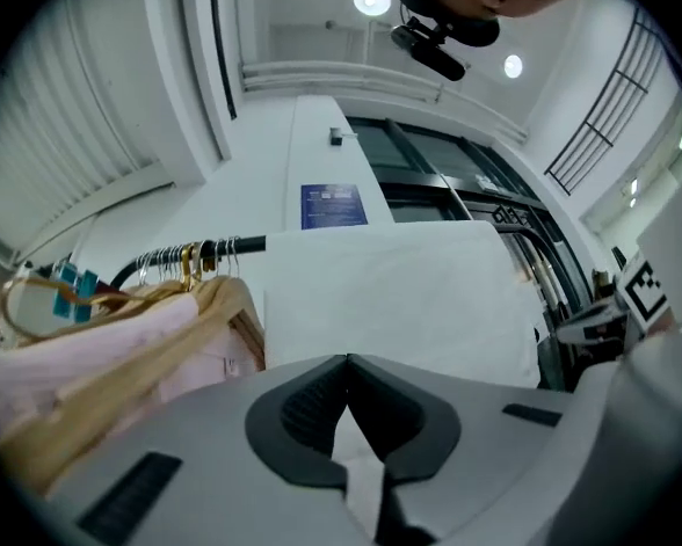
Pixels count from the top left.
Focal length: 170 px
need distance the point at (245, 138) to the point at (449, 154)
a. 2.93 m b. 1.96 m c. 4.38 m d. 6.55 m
a.

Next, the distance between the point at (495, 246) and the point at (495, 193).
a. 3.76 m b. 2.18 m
b.

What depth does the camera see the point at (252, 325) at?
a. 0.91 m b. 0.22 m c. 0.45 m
b.

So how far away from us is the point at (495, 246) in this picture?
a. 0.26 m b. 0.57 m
a.

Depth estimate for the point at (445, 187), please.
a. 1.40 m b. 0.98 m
a.

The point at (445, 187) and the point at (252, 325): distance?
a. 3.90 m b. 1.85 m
b.

